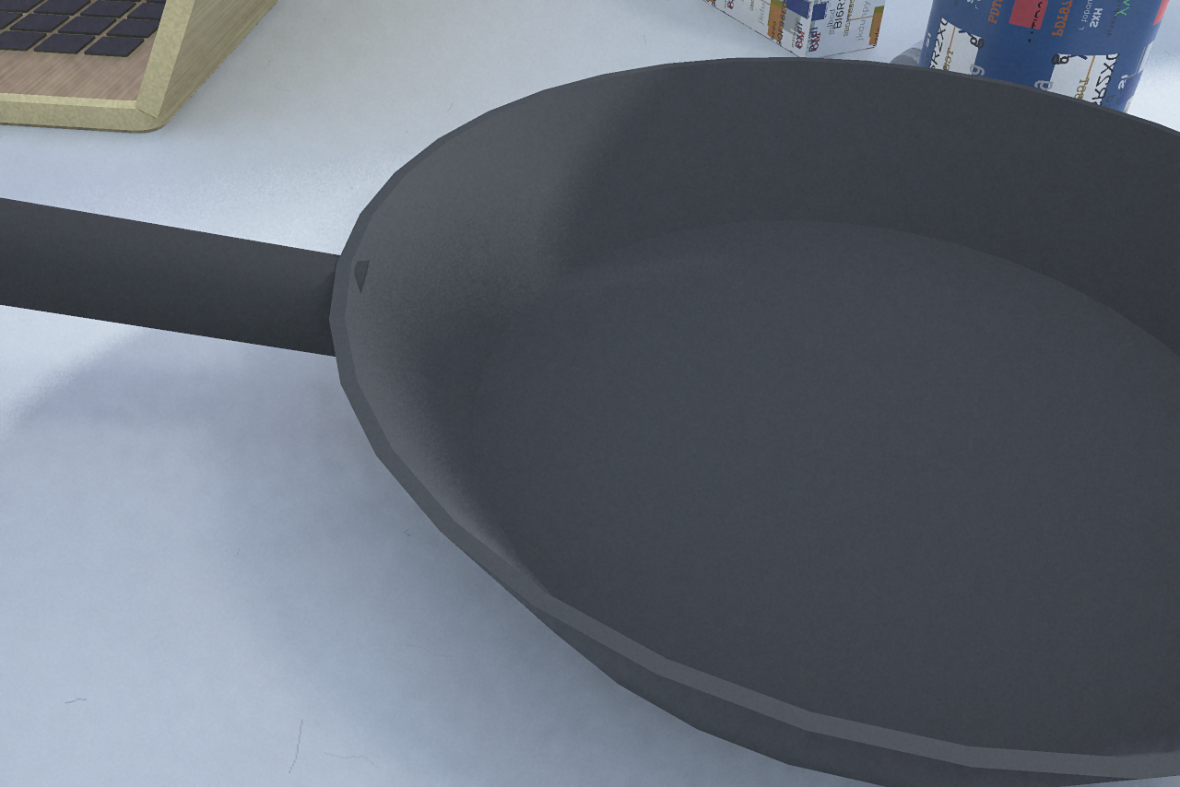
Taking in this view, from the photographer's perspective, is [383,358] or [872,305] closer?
[383,358]

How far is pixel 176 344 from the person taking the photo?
0.273 m

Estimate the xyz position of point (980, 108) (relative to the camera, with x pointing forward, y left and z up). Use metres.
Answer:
(0.310, -0.115, 0.084)

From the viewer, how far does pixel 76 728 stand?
0.185 metres

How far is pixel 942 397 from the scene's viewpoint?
0.258 metres

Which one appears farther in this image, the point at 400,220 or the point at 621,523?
the point at 400,220

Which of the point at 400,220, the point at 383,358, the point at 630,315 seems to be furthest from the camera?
the point at 630,315

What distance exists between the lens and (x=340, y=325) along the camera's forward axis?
0.670 ft

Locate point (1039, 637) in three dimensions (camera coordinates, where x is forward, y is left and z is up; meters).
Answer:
(0.202, -0.086, -0.047)

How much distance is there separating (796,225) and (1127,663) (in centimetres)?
16.5

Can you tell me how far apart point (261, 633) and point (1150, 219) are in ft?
0.821

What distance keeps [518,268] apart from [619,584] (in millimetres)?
106

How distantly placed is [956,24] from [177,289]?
266mm

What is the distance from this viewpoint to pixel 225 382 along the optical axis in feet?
0.856

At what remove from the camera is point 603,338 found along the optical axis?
10.76 inches

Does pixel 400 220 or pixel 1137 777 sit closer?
pixel 1137 777

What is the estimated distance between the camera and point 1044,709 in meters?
0.189

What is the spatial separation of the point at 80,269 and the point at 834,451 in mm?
166

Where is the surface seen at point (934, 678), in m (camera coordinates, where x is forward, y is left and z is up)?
(0.194, -0.063, -0.053)

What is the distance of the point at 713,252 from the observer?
308mm

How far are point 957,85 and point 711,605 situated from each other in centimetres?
19.1

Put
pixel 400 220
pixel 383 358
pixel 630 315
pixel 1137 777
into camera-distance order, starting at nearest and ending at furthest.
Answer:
pixel 1137 777
pixel 383 358
pixel 400 220
pixel 630 315

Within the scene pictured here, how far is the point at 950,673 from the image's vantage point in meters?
0.195
